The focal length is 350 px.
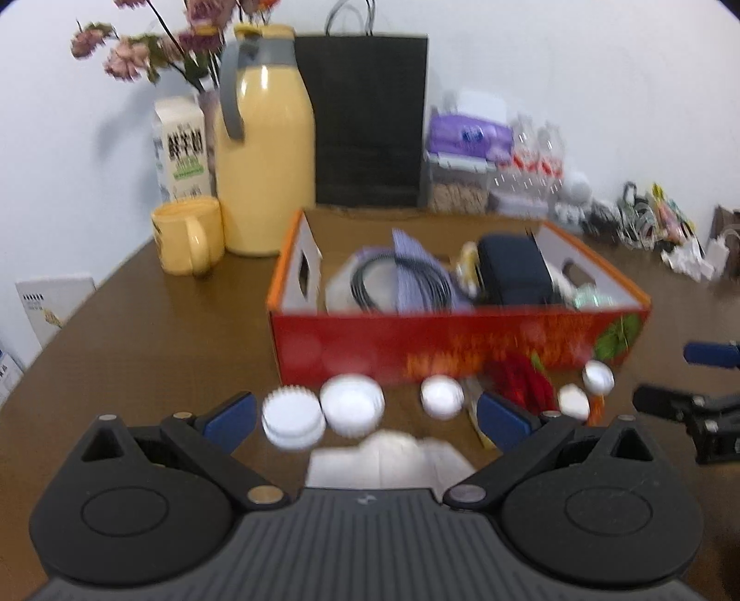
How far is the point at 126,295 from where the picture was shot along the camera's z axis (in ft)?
1.16

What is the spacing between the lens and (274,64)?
0.34 metres

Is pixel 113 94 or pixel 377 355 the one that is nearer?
pixel 377 355

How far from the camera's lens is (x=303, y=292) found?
29.4 cm

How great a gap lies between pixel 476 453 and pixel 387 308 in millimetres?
137

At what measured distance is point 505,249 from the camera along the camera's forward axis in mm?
315

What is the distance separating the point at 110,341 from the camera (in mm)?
277

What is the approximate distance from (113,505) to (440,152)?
1.857ft

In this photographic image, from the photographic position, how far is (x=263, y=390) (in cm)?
24.5

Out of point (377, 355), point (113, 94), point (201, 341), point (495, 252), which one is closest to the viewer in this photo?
point (377, 355)

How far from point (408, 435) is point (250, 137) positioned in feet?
1.19

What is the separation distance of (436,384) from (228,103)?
14.02 inches

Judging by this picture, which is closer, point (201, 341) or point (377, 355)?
point (377, 355)

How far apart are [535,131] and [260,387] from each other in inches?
27.24

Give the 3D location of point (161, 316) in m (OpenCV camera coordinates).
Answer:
(-0.218, 0.008, 0.318)

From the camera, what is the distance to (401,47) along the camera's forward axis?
16.56 inches

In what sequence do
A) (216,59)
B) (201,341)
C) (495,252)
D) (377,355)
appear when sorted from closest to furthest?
1. (377,355)
2. (201,341)
3. (495,252)
4. (216,59)

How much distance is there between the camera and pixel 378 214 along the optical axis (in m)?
0.41

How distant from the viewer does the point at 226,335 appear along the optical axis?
29.8 centimetres

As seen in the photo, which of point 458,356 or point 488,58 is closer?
point 458,356

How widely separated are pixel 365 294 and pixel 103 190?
2.436 feet

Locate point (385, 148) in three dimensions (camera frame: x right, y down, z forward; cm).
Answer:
(2.8, -25.9, 51.3)

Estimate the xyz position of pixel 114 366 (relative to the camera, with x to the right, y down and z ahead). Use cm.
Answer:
(-23.1, 5.3, 25.0)
